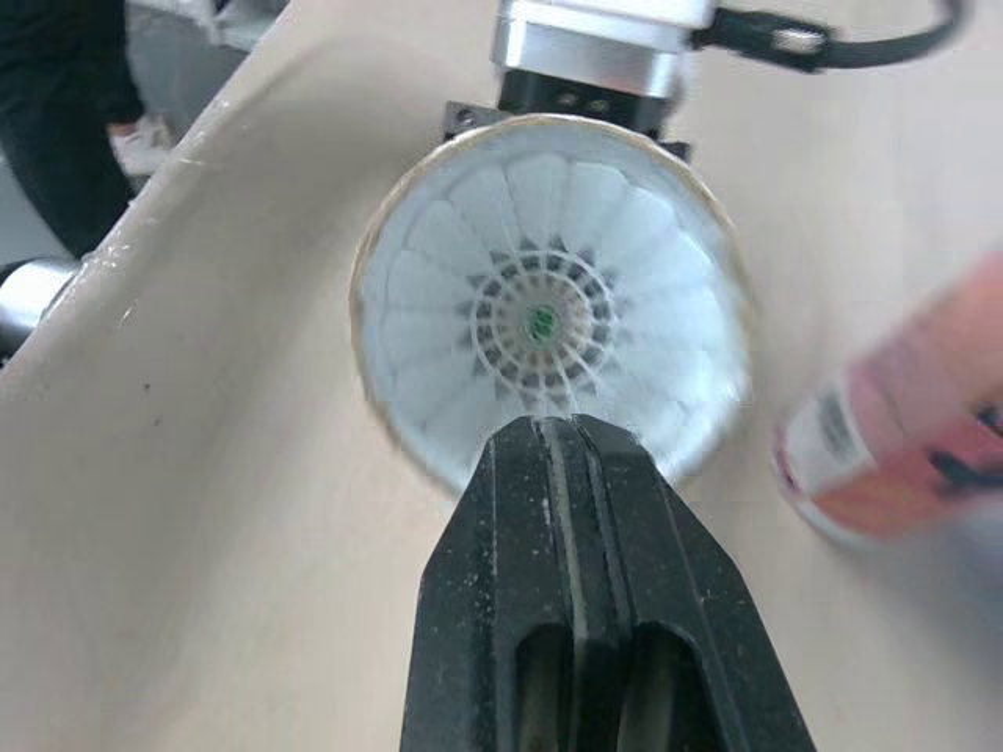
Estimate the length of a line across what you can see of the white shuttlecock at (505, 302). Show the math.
Actual size ≈ 7.8 cm
Edge pixels: (351, 308), (746, 293)
Size in pixels = √((746 - 351)² + (308 - 293)²) = 395 px
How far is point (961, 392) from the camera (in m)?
0.163
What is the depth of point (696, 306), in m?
0.127
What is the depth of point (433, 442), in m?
0.123
